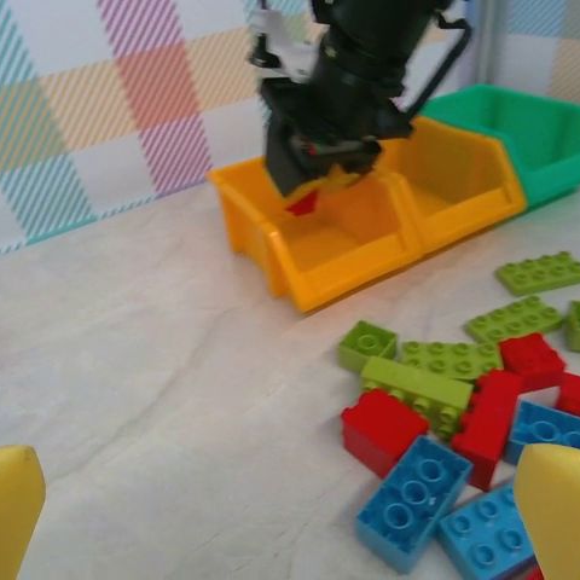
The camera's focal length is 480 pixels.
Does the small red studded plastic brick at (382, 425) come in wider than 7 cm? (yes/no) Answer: No.
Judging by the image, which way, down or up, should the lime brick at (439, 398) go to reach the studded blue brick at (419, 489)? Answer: down
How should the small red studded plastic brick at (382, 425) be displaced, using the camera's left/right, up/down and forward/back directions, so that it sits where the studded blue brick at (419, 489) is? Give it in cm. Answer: right by 1.5, down by 2.8, back by 2.0
